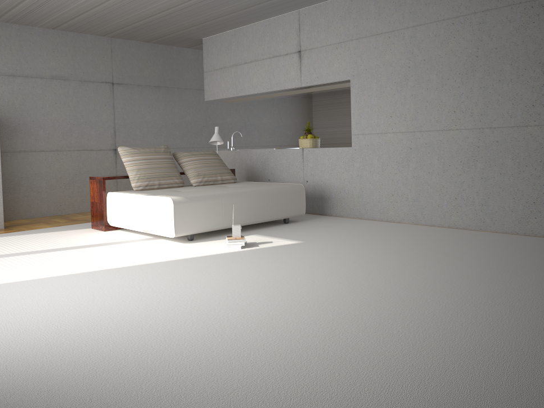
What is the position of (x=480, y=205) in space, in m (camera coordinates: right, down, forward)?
(2.41, 0.01, 5.77)

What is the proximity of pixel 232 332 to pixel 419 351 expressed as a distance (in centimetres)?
101

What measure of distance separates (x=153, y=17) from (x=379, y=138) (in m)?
4.01

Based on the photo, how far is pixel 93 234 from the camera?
6.38m

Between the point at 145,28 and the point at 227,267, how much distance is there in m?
5.60

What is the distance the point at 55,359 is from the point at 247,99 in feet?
23.7

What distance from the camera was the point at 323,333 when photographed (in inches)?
110

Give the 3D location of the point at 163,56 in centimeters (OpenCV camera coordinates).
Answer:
(-216, -292, 970)

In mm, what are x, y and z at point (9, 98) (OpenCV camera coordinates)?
(-4181, -1685, 7862)

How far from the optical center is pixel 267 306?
330cm

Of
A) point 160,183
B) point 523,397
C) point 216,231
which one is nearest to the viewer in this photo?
point 523,397

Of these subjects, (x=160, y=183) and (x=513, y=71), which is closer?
(x=513, y=71)

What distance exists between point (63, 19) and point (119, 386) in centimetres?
701

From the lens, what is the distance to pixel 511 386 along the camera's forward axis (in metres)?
2.14

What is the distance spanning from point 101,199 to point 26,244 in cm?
110

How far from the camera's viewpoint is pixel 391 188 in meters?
6.61

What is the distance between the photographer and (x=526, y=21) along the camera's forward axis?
5166 millimetres

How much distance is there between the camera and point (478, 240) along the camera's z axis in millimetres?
5228

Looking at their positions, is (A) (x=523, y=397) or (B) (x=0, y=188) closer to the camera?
(A) (x=523, y=397)

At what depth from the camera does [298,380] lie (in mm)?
2260

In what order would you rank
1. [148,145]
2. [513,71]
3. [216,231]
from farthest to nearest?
1. [148,145]
2. [216,231]
3. [513,71]

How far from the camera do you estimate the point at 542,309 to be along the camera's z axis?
3.08m

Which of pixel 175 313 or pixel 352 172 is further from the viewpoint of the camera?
pixel 352 172
